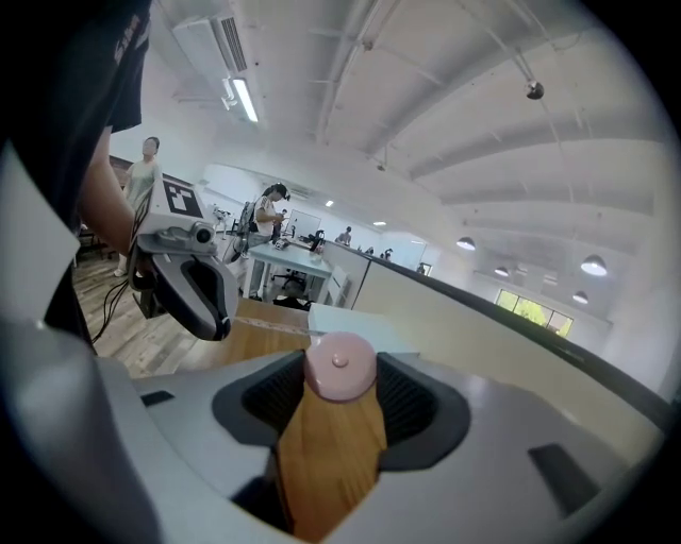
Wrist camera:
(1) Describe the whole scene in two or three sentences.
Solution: A gripper in the foreground holds a round pink object between its black fingers above a wooden surface, with a second gripper held up on the left. Behind them is a bright, open room with a white ceiling, hanging lamps, desks and a low partition. Several people are in the background, including one standing at a table.
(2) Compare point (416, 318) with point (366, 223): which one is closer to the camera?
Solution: point (416, 318)
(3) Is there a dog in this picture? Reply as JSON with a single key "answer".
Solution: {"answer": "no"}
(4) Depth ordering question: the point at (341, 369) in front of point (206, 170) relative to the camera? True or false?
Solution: true
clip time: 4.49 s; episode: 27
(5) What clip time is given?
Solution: The clip time given is 4.49 s.
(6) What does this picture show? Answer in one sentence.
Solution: It shows a wide-angle view from a gripper holding a small round pink item in an office-like room with people working in the background.
